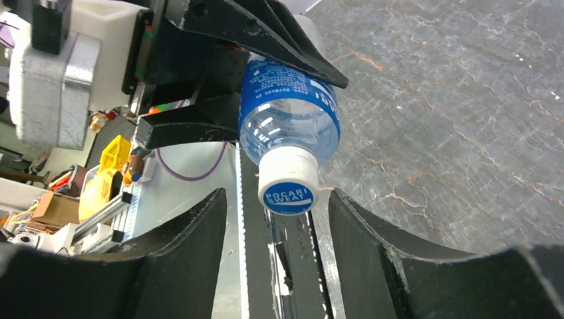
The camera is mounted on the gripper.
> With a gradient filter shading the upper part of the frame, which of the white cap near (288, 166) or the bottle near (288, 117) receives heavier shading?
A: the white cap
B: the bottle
B
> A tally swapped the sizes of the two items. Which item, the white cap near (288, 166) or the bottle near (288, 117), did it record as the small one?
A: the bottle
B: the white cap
A
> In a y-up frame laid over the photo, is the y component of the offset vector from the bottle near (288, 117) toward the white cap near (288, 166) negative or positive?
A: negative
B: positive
A
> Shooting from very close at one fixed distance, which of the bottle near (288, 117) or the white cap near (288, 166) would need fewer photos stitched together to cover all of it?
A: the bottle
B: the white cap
B
